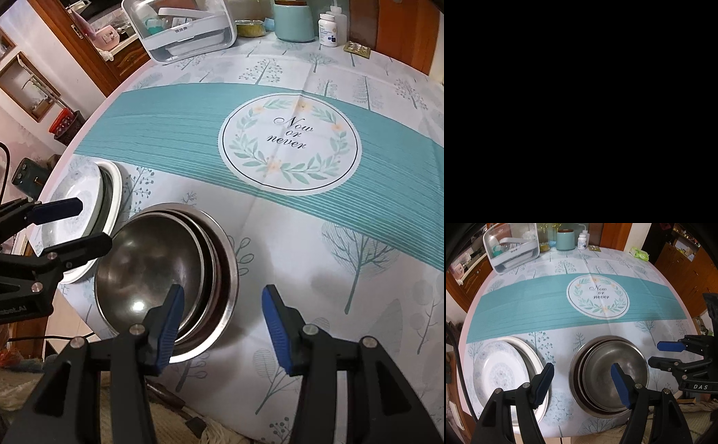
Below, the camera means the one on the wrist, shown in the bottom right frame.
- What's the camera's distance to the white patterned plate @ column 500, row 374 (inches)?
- 6.8 in or so.
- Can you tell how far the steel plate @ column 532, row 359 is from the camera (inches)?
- 7.5 in or so.
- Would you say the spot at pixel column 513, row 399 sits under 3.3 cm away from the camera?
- no
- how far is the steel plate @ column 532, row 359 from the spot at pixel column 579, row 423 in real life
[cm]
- I'd say 16.7 cm.
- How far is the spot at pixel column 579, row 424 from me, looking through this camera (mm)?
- Close to 164 mm.
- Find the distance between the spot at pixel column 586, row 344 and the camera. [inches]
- I'd estimate 7.0 in.
